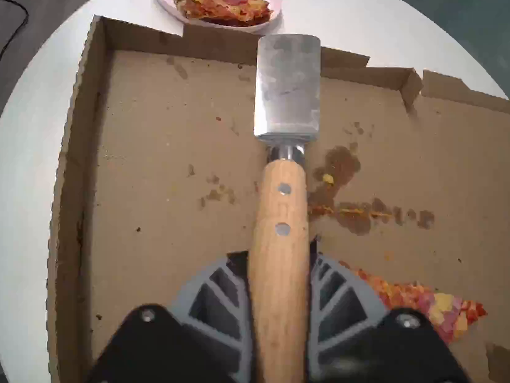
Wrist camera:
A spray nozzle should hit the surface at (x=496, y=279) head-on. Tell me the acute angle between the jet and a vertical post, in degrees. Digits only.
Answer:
3
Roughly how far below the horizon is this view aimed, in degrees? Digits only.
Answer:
62
